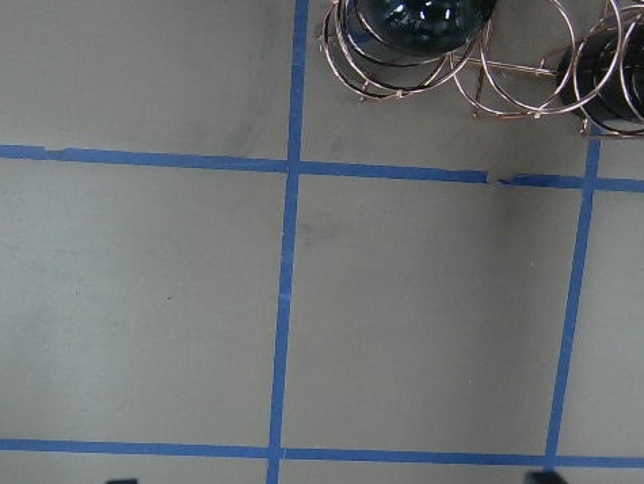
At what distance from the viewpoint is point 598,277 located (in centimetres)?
52.5

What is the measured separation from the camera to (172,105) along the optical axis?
1.542 ft

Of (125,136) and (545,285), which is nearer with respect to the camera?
(125,136)

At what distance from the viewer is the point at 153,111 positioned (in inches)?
18.48

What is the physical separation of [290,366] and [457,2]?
314 mm

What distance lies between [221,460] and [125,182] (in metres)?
0.243

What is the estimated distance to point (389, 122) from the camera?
48.9cm

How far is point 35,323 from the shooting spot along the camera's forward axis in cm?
48.5

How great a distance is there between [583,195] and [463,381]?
17.9 centimetres

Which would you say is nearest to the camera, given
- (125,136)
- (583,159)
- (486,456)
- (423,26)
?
(423,26)

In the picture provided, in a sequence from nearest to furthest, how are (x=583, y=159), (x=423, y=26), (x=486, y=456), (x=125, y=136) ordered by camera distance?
(x=423, y=26)
(x=125, y=136)
(x=583, y=159)
(x=486, y=456)

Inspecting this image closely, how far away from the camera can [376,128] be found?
1.602 feet

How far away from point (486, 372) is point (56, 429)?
35.9 centimetres

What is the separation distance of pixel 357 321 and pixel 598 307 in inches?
7.90

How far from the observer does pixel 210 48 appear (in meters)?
0.466

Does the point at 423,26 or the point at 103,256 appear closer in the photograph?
the point at 423,26

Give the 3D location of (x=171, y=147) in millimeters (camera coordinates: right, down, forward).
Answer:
(-115, -73, 475)

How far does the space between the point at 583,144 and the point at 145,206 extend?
0.347 m

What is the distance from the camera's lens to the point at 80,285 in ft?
1.588

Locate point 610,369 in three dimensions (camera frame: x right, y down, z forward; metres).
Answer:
(0.243, 0.108, 0.540)

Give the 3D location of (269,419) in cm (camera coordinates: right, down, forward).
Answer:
(-4.4, 14.8, 51.7)

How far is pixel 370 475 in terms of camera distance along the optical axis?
534 millimetres

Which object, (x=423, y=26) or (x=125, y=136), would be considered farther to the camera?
(x=125, y=136)
